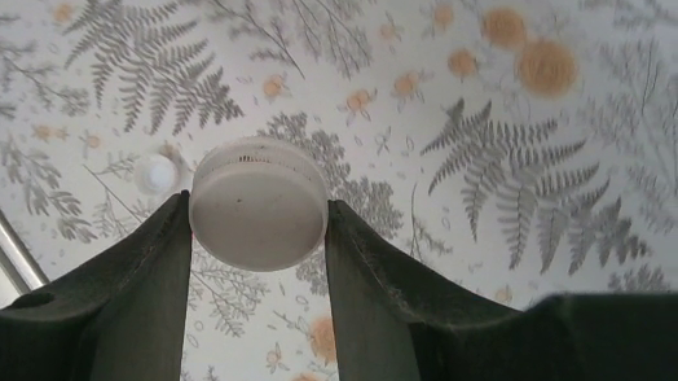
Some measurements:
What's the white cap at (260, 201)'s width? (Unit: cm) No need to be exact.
4 centimeters
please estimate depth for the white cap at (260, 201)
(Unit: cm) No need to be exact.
13 centimeters
